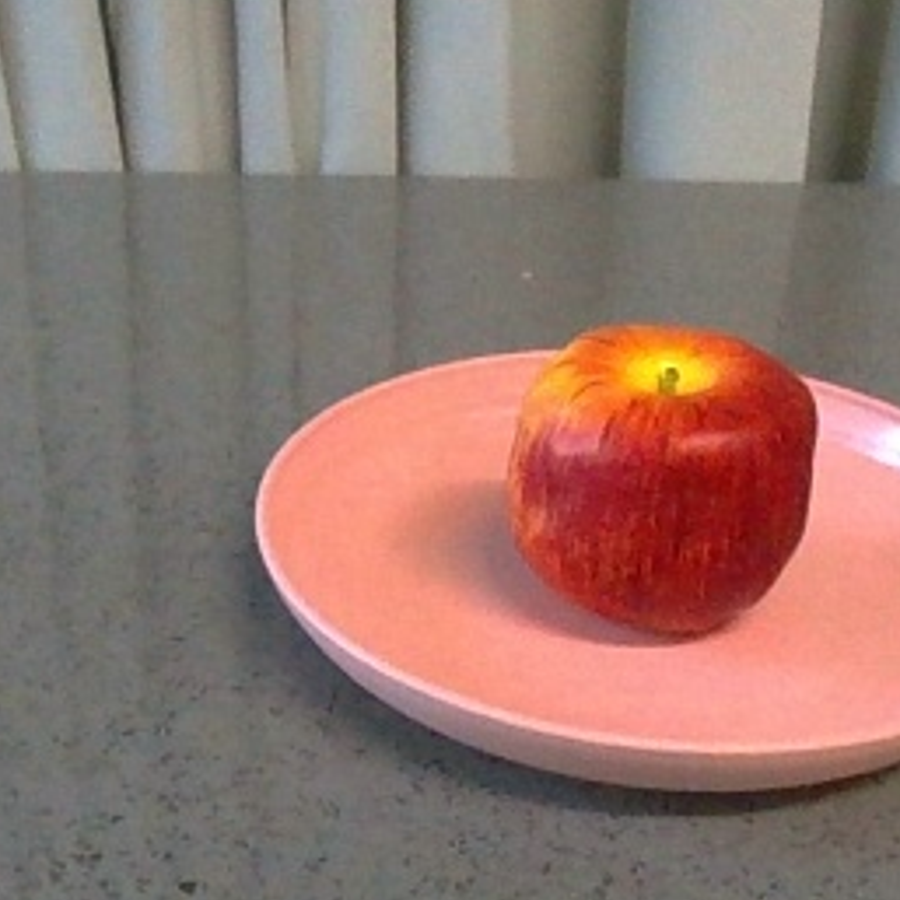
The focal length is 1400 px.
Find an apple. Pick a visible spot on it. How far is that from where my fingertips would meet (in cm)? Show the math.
Where the fingertips would meet: pixel (552, 849), depth ≈ 10.2 cm
Apple: pixel (660, 464), depth ≈ 29.7 cm
Ahead = object depth - fingertip depth = 29.7 - 10.2 = 19.5 cm
Right of the fingertips ≈ 4.0 cm
Down from the fingertips ≈ -4.1 cm
Distance = √(ahead² + right² + down²) = √(19.5² + 4.0² + (-4.1)²) = 20.3 cm
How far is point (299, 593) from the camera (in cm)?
30.7
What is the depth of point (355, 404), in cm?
39.3
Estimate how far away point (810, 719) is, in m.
0.310
